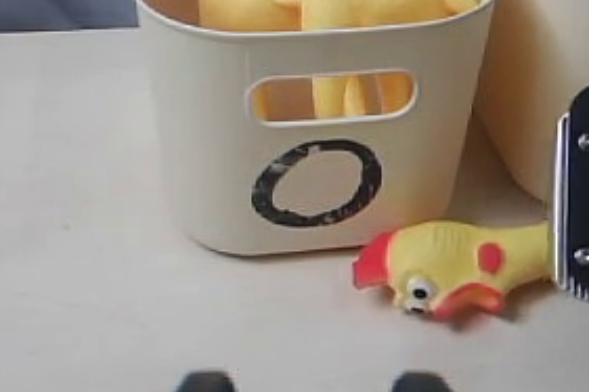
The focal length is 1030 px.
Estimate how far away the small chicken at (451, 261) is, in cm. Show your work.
Actual size: about 4.6 cm
Endpoints: (451, 223), (451, 317)
Size in the image = 317 - 223 = 94 px
Distance from the camera = focal length * actual size / size in the image = 1030 * 4.6 / 94 = 50.4 cm
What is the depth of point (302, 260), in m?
0.545
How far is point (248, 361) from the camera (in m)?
0.489
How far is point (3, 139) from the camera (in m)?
0.624
